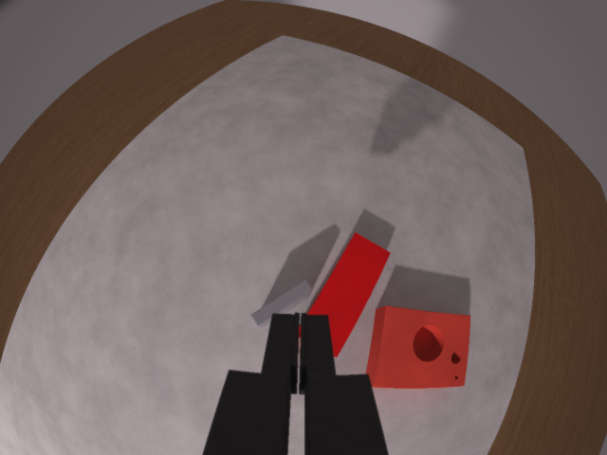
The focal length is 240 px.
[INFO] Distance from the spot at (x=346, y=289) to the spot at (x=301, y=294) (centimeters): 5.0 cm
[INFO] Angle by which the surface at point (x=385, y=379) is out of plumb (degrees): 90 deg
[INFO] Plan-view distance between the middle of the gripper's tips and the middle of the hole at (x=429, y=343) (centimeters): 13.6 cm
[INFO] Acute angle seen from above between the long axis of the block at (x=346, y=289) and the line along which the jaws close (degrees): 60 deg
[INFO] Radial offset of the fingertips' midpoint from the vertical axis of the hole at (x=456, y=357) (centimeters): 17.5 cm
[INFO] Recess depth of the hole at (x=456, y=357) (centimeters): 1.5 cm
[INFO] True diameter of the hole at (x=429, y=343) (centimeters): 3.8 cm
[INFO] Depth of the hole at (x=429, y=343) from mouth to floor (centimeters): 2.2 cm
